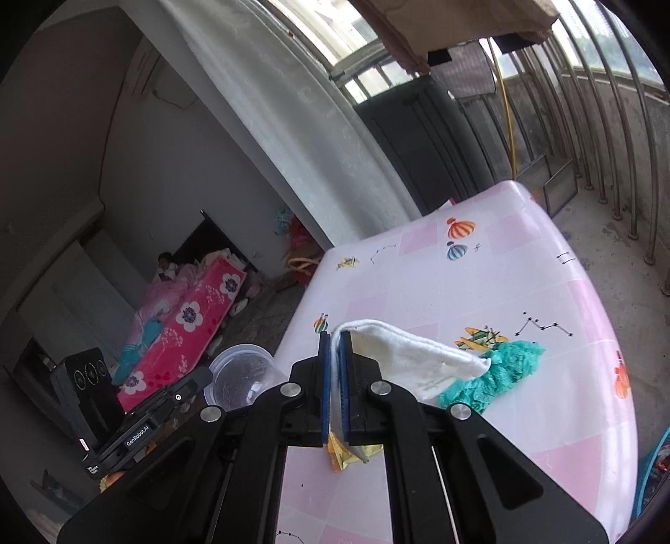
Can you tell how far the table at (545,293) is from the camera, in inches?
About 9.9 inches from the camera.
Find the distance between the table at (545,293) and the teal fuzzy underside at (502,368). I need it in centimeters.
It's about 14.5 centimeters.
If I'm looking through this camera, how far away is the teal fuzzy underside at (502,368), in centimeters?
Roughly 19.5 centimeters from the viewpoint.
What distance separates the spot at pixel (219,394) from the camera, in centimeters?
Looks like 20.9 centimeters.
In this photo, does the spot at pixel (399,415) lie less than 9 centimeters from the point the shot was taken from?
yes
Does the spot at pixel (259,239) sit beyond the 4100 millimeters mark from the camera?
no
